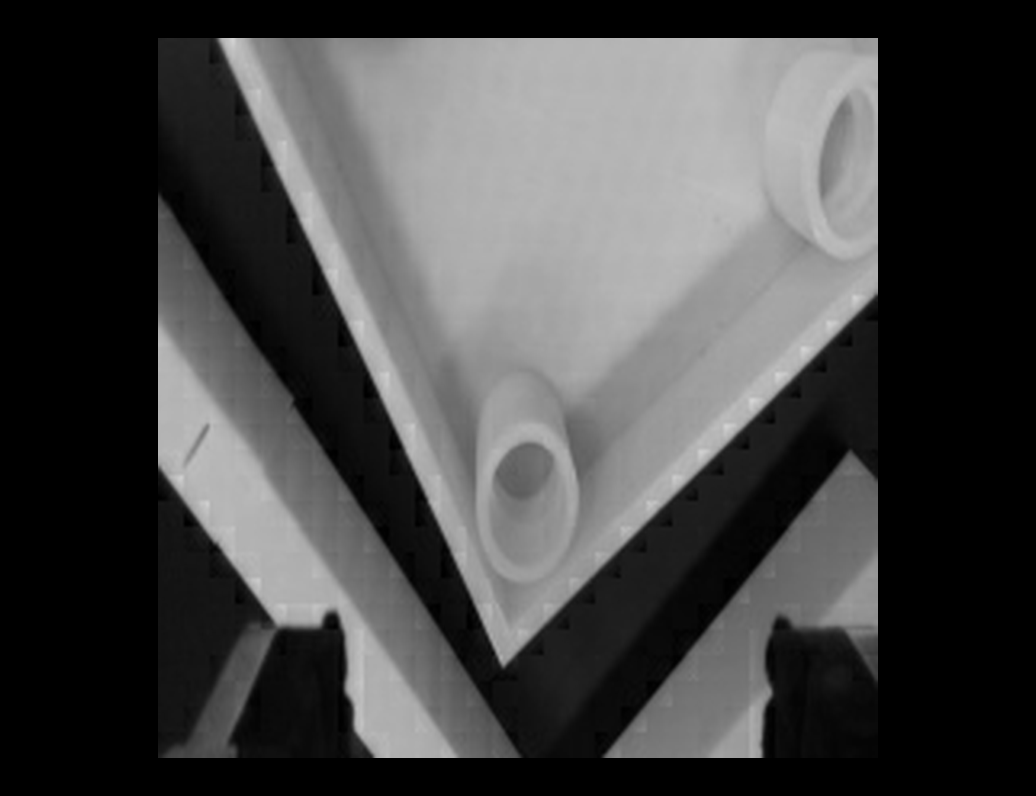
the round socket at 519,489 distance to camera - 0.19 m
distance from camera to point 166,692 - 0.19 m
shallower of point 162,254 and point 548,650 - Point 162,254
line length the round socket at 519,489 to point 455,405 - 0.03 m
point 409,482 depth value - 0.19 m
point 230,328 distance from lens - 0.16 m
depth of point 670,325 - 0.18 m
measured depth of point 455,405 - 0.18 m
